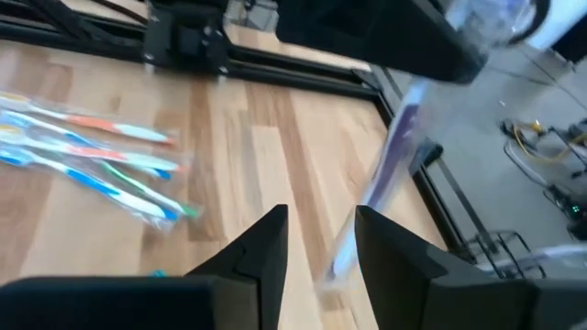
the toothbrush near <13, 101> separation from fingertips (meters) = 0.403
